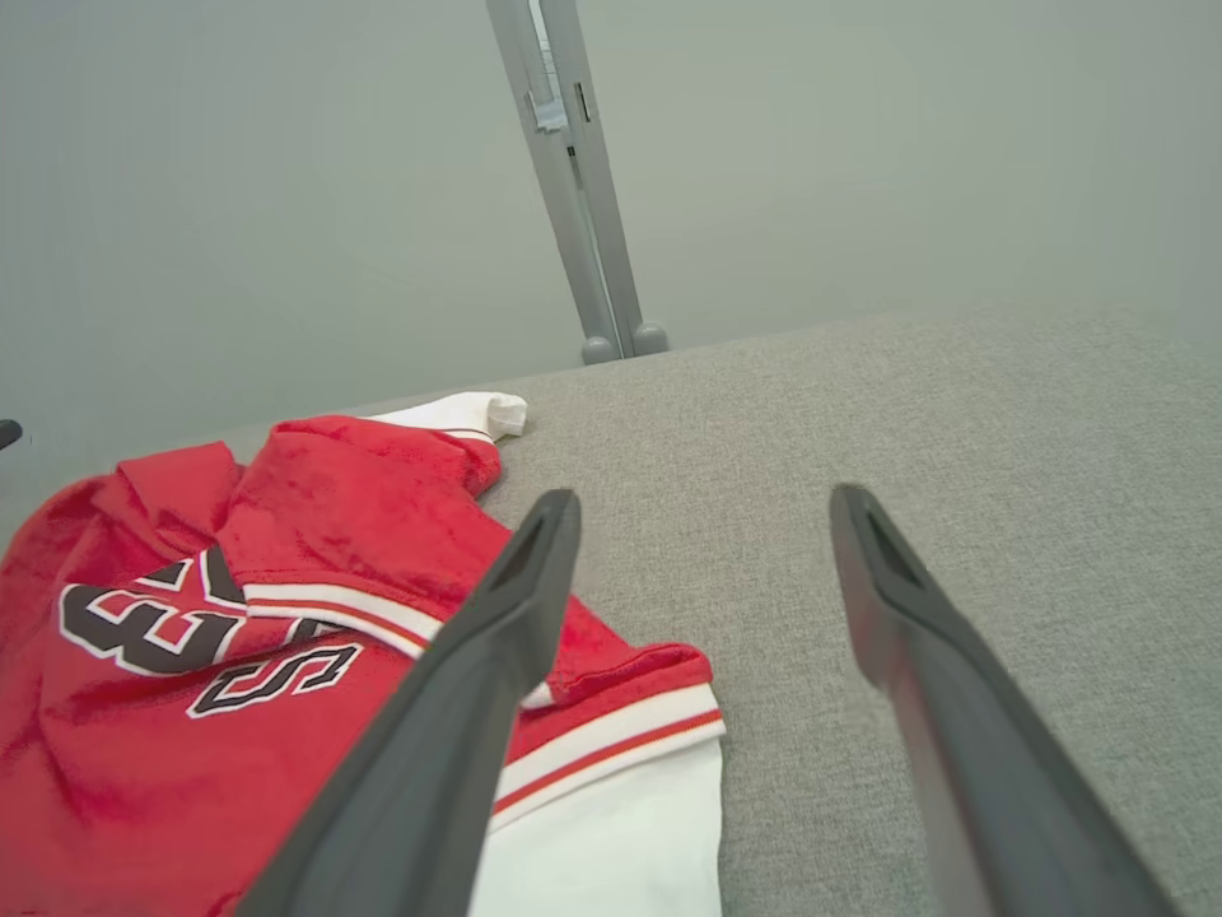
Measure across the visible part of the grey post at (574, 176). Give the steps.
True size ≈ 7.8 cm
Edge pixels: (539, 186), (610, 167)
Size in the image = √((610 - 539)² + (186 - 167)²) = 73 px
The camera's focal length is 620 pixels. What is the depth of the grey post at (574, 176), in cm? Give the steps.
Distance = focal length × true size / size in the image = 620 × 7.8 / 73 = 66.2 cm
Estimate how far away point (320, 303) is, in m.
0.713
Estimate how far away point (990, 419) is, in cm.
32.9
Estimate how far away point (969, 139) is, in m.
0.667
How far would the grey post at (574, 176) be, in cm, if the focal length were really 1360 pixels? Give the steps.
Distance = focal length × true size / size in the image = 1360 × 7.8 / 73 = 145.3 cm
